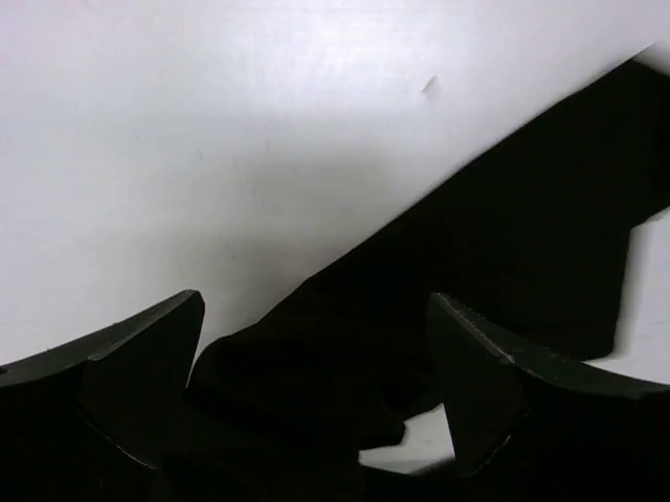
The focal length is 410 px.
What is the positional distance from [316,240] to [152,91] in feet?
0.402

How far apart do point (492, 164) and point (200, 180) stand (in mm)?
167

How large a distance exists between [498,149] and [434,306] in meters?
0.132

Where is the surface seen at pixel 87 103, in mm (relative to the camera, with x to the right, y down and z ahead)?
(-132, -84, 225)

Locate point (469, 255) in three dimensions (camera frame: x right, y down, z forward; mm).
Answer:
(85, 0, 243)

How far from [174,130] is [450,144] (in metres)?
0.155

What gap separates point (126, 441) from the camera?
0.317 ft

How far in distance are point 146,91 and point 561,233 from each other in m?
0.250

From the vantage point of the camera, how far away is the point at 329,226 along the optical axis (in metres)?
0.244

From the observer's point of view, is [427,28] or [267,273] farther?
[267,273]

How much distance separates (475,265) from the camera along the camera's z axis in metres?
0.245

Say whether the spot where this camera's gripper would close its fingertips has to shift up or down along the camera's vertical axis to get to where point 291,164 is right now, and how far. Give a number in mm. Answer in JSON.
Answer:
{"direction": "up", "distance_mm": 68}

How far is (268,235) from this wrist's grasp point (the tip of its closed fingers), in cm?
10.4

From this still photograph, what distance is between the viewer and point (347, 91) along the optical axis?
0.222 metres

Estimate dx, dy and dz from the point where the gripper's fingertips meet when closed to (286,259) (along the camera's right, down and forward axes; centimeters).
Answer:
(-1.9, -1.4, 10.0)

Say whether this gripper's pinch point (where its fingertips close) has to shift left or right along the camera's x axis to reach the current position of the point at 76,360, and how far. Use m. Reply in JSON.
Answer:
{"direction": "left", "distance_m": 0.046}

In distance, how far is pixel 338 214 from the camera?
0.793ft

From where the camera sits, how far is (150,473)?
0.109 meters

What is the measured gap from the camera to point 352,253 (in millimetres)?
248

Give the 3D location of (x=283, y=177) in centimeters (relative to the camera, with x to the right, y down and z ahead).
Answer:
(-2.5, -4.5, 23.6)

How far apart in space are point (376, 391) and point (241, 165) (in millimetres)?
163

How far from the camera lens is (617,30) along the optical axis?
8.37 inches

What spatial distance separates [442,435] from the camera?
284 mm
